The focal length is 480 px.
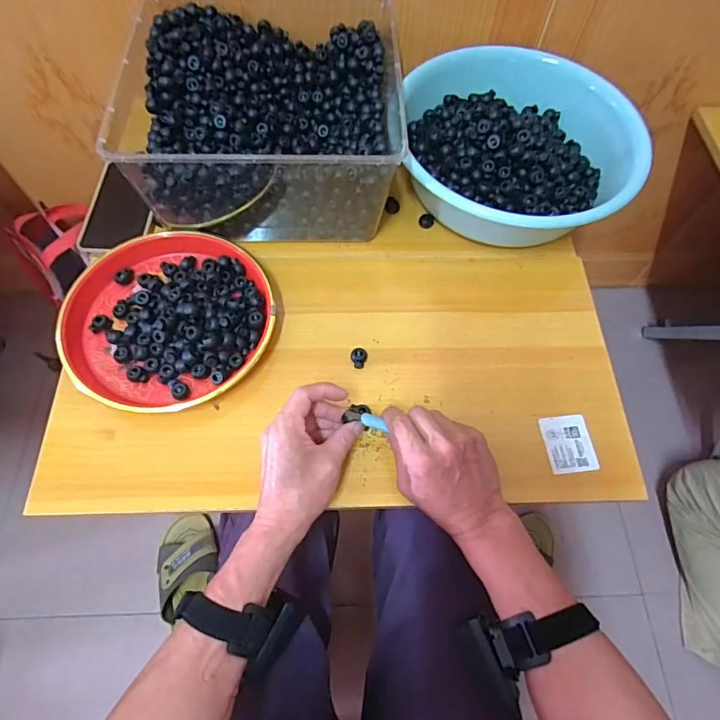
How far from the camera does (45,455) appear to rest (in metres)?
0.454

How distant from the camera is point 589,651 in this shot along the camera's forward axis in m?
0.342

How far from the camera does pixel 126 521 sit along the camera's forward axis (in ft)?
2.825

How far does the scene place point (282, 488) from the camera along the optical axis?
0.402m

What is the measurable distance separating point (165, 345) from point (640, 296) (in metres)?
1.003

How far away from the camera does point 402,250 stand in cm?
57.7

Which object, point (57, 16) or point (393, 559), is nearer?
point (393, 559)

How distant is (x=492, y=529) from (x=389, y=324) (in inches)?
9.47

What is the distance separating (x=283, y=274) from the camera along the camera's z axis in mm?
568

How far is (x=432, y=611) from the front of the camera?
1.493 ft

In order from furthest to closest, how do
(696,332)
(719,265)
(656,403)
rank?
(656,403)
(696,332)
(719,265)

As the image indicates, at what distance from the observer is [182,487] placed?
46.8 centimetres

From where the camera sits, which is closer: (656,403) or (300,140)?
(300,140)

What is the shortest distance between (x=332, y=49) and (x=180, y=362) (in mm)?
417

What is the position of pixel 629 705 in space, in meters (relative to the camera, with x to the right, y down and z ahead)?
(0.177, 0.227, 0.312)

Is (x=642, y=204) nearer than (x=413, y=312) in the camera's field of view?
No

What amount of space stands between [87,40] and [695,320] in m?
1.075

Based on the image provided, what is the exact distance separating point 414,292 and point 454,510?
0.258 metres

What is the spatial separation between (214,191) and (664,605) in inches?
38.17

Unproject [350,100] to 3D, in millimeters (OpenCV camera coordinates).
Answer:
(-12, -316, 588)

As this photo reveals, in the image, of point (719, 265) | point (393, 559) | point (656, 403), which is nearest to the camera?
point (393, 559)

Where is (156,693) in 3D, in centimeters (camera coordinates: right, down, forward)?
(-13.6, 22.3, 31.8)

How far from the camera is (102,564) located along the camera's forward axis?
834 millimetres
